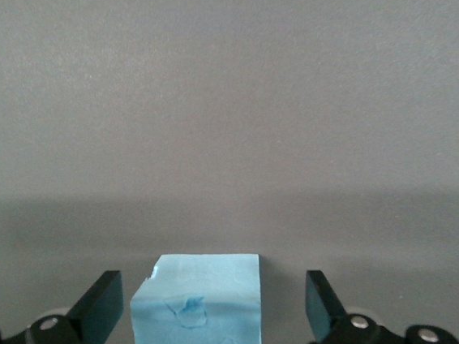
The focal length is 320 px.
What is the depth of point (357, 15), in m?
0.18
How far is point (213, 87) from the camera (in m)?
0.18
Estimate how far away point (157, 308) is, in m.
0.14
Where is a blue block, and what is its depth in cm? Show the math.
Position in the image: (196, 309)
Endpoints: (131, 310), (260, 308)
Size in pixels = √((260 - 131)² + (310 - 308)²) = 129 px
True size ≈ 5.7 cm
Distance = focal length × true size / size in pixels = 320 × 5.7 / 129 = 14.1 cm
